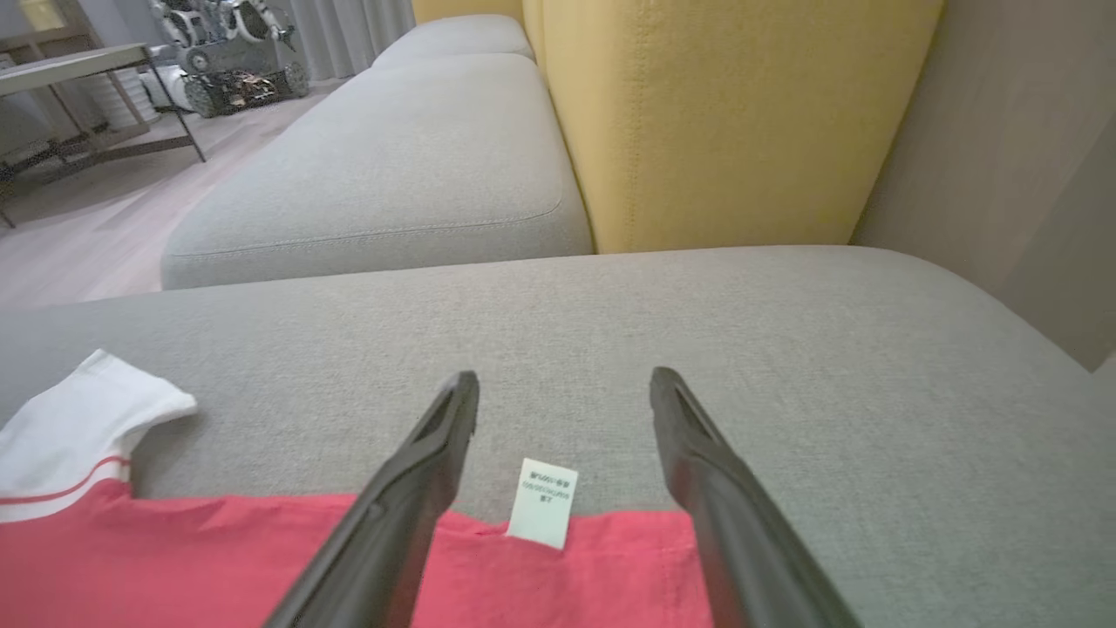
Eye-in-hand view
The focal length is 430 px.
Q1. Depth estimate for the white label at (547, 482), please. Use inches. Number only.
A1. 7.9

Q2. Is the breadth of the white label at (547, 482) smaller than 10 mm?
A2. no

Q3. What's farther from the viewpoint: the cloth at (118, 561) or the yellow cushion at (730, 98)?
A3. yellow cushion

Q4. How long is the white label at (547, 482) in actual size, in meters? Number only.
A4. 0.035

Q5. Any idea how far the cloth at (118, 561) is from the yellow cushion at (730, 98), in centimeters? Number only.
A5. 52.4

